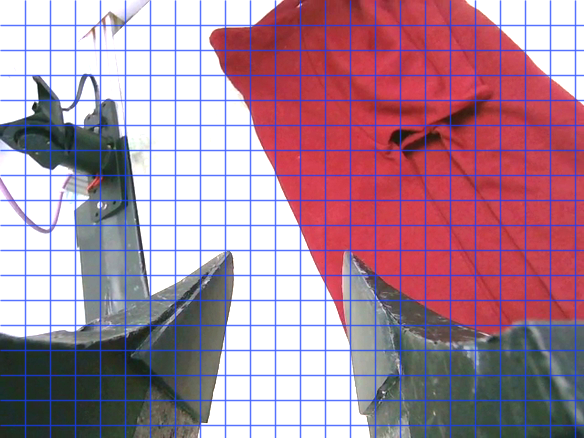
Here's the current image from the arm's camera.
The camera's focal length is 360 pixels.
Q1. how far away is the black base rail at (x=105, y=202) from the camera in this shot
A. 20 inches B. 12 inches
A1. A

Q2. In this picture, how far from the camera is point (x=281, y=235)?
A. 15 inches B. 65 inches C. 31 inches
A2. A

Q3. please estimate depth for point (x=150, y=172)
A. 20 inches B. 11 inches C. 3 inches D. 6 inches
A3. A

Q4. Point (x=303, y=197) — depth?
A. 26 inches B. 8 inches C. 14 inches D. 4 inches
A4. C

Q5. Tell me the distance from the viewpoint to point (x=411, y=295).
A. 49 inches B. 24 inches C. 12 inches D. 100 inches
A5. C

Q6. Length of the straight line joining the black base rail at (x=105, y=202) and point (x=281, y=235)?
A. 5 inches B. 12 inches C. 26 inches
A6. B

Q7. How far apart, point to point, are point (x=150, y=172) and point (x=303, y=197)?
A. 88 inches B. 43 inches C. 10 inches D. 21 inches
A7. C

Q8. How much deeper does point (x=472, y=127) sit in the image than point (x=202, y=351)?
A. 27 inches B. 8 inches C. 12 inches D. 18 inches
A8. B

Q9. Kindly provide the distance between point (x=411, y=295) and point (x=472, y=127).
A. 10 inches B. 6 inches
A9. B

